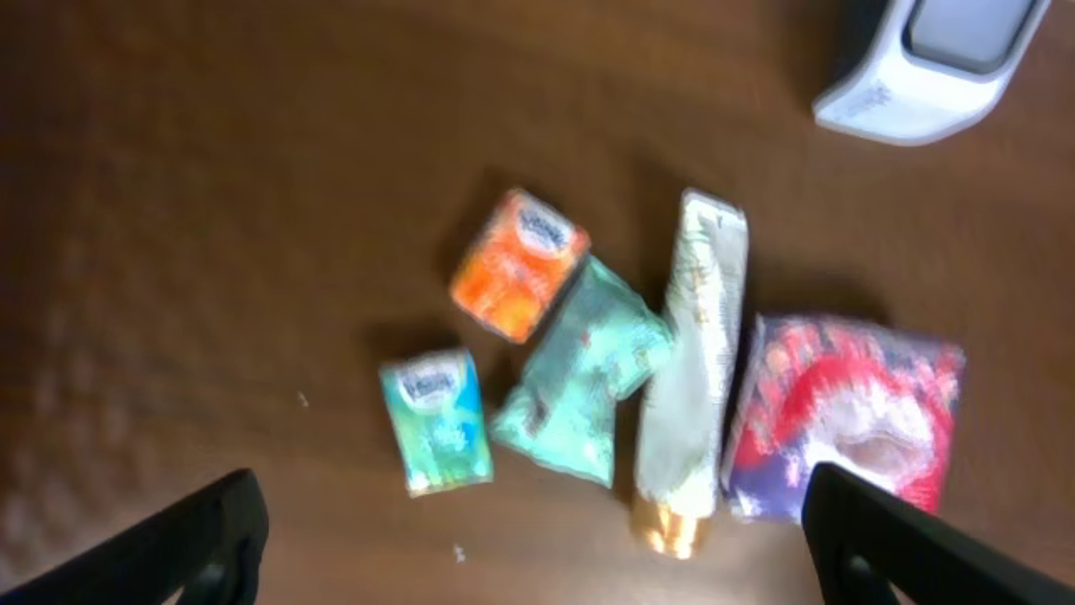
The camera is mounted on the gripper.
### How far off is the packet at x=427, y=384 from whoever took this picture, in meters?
0.312 meters

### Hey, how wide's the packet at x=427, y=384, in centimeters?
5.0 centimeters

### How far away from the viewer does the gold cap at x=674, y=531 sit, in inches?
13.1 inches

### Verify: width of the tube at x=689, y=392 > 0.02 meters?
Yes

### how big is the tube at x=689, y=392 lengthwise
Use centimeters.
21.9 centimeters

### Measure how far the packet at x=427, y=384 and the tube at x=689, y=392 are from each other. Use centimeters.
15.5 centimeters

